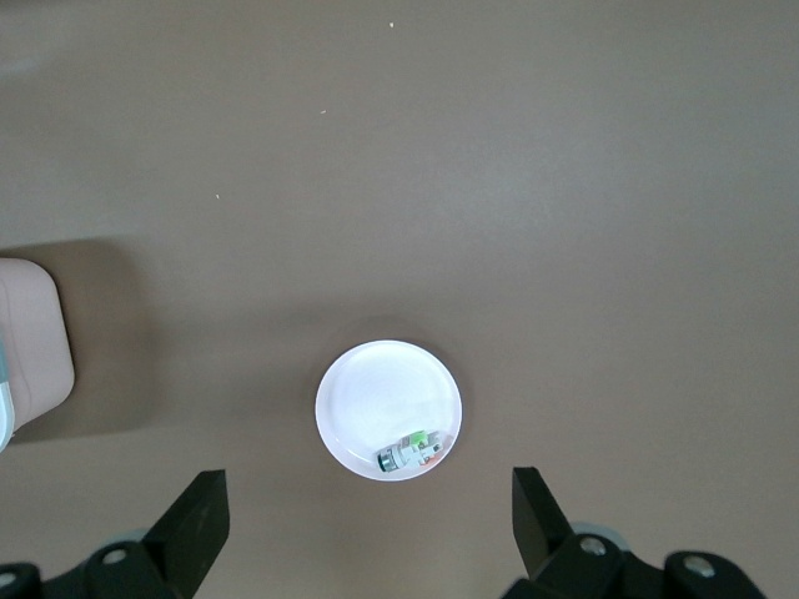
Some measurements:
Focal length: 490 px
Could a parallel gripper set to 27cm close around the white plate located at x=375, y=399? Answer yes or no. Yes.
